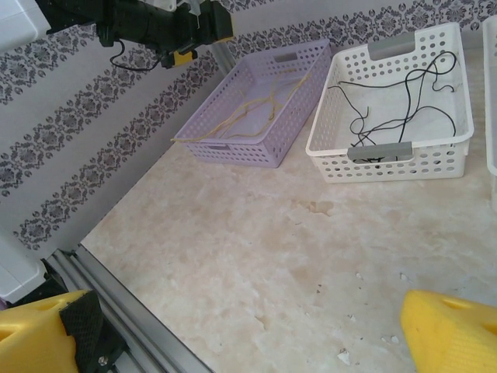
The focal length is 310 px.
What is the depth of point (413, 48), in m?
0.556
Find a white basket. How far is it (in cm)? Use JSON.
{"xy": [429, 153], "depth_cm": 38.6}
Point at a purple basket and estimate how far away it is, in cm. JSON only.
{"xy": [258, 74], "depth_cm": 85.1}
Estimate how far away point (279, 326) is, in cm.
38.6
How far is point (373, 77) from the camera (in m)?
0.614
